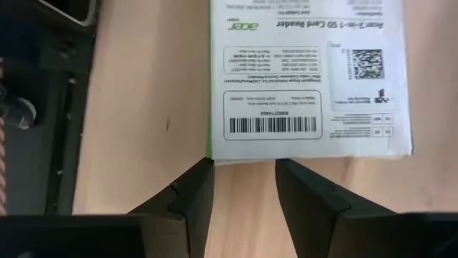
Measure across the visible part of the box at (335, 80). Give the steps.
Actual size ≈ 9.0 cm
Edges: (211, 80), (406, 80)
Size in pixels = 406 − 211 = 195 px
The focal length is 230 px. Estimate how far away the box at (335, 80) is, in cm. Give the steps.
Depth = focal length × actual size ÷ size in pixels = 230 × 9.0 ÷ 195 = 10.6 cm
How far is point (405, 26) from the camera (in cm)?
11.6
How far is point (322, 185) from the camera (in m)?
0.074
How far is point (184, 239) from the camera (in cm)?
5.6
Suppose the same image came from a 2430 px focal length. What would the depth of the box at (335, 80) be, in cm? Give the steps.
Depth = focal length × actual size ÷ size in pixels = 2430 × 9.0 ÷ 195 = 112.2 cm
